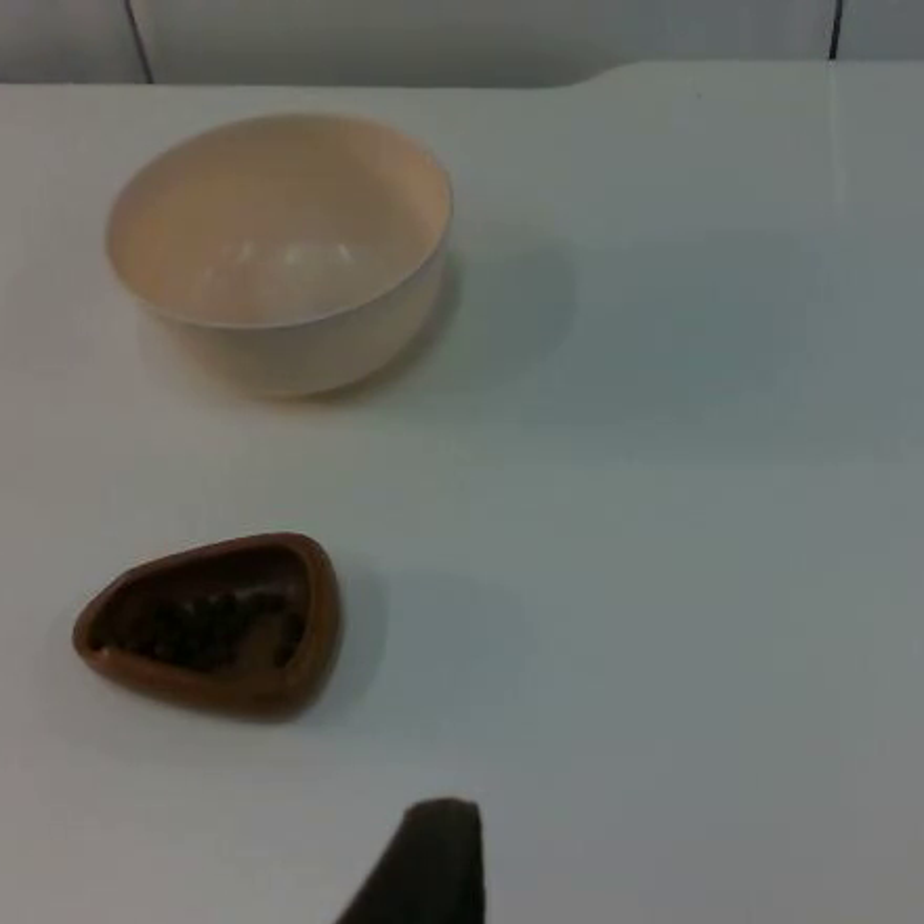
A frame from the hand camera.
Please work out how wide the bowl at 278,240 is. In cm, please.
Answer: 14.0 cm
